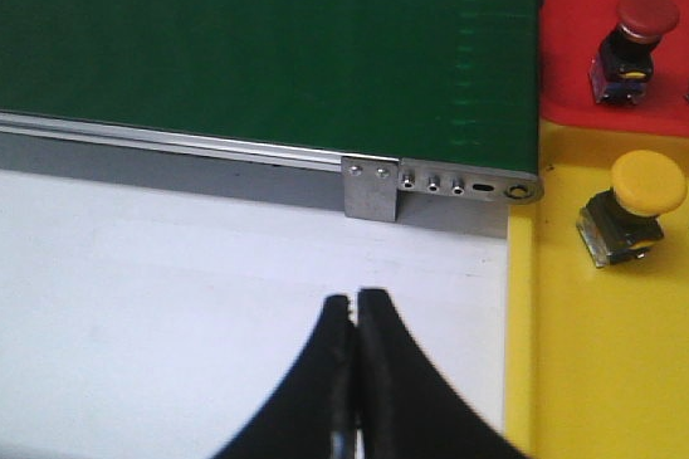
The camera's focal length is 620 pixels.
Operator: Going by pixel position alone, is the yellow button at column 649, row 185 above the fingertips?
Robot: Yes.
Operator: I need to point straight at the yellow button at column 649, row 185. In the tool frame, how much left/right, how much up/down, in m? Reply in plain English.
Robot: The sideways and vertical offset from the gripper's axis to the yellow button at column 649, row 185 is 0.149m right and 0.048m down.
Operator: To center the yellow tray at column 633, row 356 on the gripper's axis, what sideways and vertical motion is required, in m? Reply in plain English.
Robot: In the gripper's frame, pointing the fingers straight at the yellow tray at column 633, row 356 calls for a shift of 0.153m right and 0.148m down.
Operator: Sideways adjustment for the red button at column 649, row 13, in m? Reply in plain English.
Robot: The lateral offset of the red button at column 649, row 13 from the gripper fingertips is 0.180m right.
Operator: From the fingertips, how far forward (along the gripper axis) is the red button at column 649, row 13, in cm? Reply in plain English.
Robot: The approach depth from the fingertips to the red button at column 649, row 13 is about 30.0cm.
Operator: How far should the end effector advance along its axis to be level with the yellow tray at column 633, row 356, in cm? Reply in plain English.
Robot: Depth-wise, along the approach, the yellow tray at column 633, row 356 lies in front of the fingers by 19.4cm.
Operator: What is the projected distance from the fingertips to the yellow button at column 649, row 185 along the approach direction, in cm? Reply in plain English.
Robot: In the pointing direction, the distance still to close between the jaws and the yellow button at column 649, row 185 is 20.1cm.
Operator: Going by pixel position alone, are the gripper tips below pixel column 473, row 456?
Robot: No.
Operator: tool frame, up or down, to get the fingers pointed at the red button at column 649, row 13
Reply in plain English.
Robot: For pointing at the red button at column 649, row 13, the required vertical shift in the tool frame is up.
